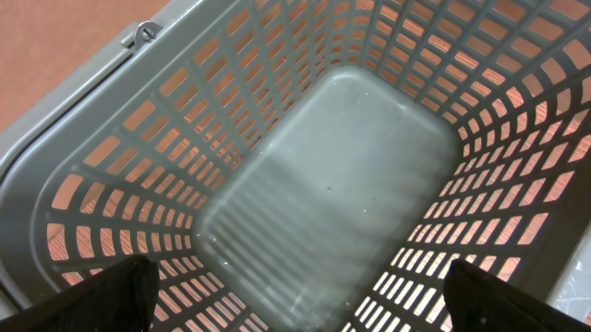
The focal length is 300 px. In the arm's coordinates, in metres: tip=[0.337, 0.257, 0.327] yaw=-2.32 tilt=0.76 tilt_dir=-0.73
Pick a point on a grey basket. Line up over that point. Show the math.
Grey basket: pixel (138, 184)
Going straight down, the gripper lands at: (297, 265)
Offset right in the image: about -0.127 m
Offset up in the image: about 0.060 m
Image right, in the arm's axes = (cos(yaw), sin(yaw)) = (cos(-2.32), sin(-2.32)) = (-0.681, -0.732)
Image up, in the arm's axes = (-sin(yaw), cos(yaw)) = (0.732, -0.681)
Move = offset right * image right + offset up * image up = -0.127 * (-0.681, -0.732) + 0.060 * (0.732, -0.681) = (0.130, 0.052) m
New position = tip + move = (0.337, 0.257) + (0.130, 0.052) = (0.467, 0.309) m
Length of the move = sqrt(0.130^2 + 0.052^2) = 0.140 m
Already lined up (within 0.02 m)? 0.140 >= 0.02, so no
